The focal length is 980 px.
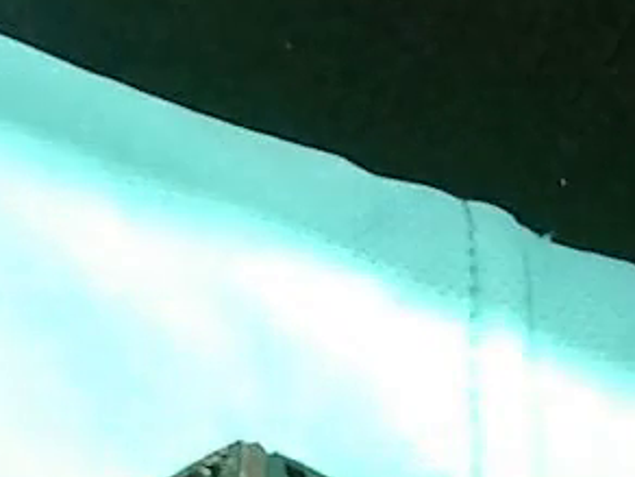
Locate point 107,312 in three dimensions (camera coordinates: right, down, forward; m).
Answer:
(-0.030, 0.010, 0.139)

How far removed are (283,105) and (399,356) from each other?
4.4cm

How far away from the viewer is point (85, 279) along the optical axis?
5.48 inches

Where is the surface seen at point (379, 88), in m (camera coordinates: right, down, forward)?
(0.010, -0.023, 0.156)

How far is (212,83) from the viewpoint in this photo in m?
0.15

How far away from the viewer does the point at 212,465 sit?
125 mm

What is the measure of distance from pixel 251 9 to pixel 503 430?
0.07 meters

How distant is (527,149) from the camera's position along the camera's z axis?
158 mm

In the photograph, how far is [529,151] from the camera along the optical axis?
15.8cm

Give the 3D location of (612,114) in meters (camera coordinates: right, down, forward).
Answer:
(0.047, -0.020, 0.160)

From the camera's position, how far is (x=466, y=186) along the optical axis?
157mm

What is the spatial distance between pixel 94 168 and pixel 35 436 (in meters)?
0.04

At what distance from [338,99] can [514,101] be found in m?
0.03

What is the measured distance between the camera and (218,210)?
139mm

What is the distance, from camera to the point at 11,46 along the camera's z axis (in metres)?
0.15

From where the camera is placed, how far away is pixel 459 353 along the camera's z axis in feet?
0.44
